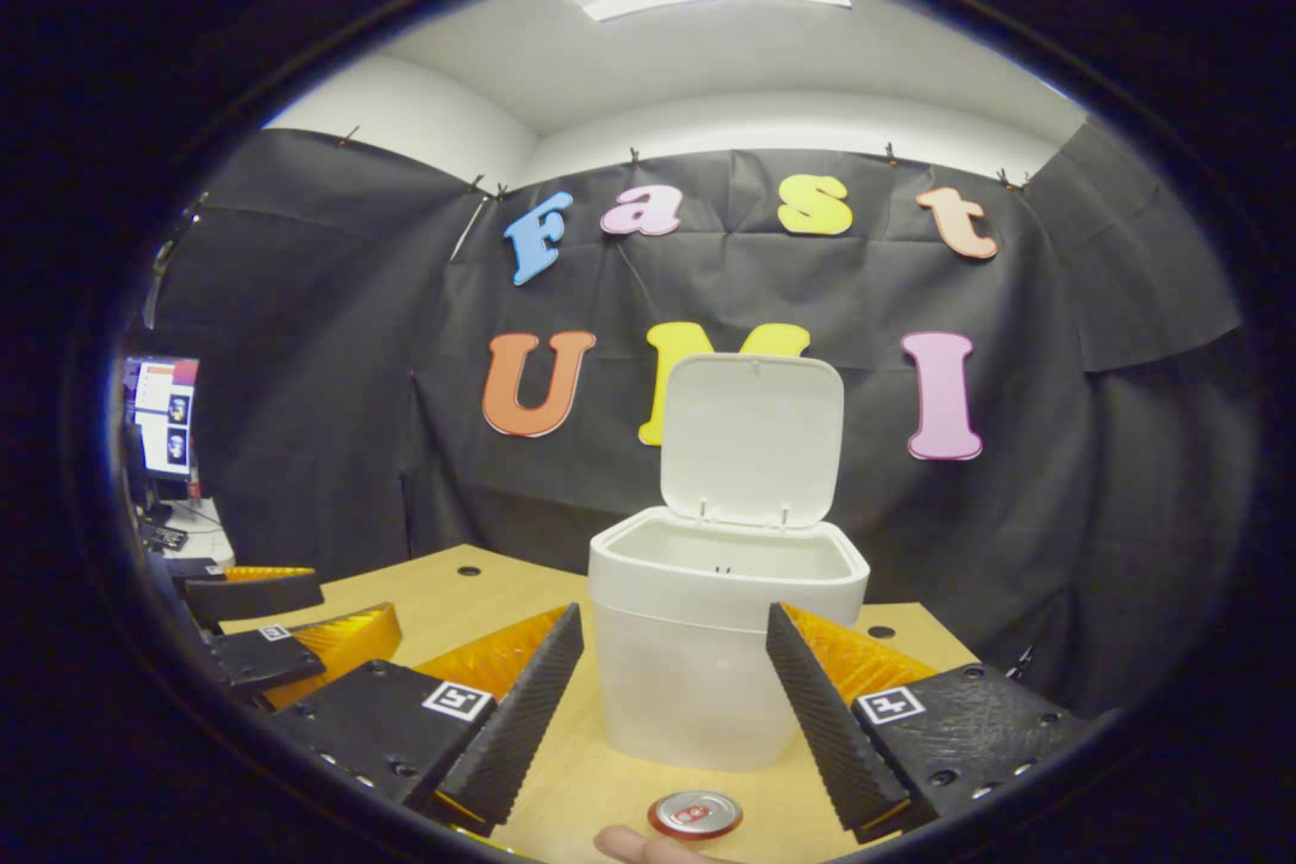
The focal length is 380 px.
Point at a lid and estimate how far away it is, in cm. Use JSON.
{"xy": [756, 406], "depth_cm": 40.2}
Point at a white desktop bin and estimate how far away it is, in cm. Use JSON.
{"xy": [735, 550], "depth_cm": 39.5}
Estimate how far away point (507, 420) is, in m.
0.894
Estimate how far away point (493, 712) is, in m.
0.063
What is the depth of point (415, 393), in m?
0.935
